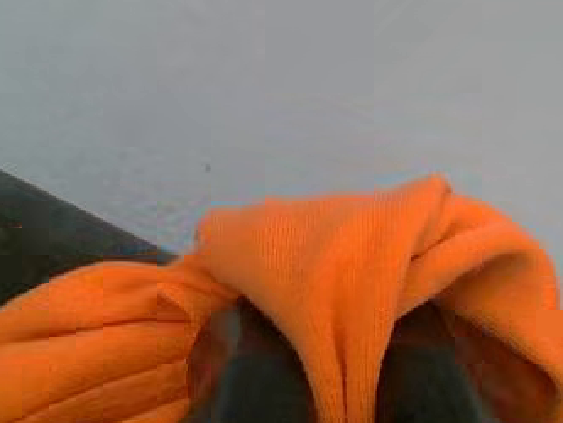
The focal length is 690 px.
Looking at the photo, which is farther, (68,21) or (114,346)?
(68,21)

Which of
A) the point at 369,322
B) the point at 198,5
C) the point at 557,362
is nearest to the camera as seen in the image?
the point at 369,322

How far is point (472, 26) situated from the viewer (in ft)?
1.31

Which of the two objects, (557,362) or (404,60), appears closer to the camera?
(557,362)

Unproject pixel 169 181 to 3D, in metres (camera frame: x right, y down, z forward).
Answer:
(-0.067, -0.017, 0.412)

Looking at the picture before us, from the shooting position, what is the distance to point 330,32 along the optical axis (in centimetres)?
40.1

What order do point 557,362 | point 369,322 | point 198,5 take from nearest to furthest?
1. point 369,322
2. point 557,362
3. point 198,5

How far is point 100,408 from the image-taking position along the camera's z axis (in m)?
0.10

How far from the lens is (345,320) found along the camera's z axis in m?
0.07

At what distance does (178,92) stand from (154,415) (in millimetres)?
326

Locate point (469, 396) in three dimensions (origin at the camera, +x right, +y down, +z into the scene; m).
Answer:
(0.017, 0.017, 0.062)

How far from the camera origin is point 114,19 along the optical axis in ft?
1.32

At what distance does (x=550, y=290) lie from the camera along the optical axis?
0.298 ft

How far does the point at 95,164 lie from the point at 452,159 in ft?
0.69

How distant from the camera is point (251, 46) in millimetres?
402

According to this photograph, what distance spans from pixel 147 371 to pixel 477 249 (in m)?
0.05

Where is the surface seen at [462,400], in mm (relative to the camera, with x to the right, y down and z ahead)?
(16, 17, 61)

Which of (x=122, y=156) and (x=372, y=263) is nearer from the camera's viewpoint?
(x=372, y=263)

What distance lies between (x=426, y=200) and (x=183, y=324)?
43mm

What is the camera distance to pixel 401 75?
1.322 feet

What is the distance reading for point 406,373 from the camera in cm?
6.5

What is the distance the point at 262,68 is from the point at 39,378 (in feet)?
1.07

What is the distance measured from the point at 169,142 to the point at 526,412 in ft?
1.11
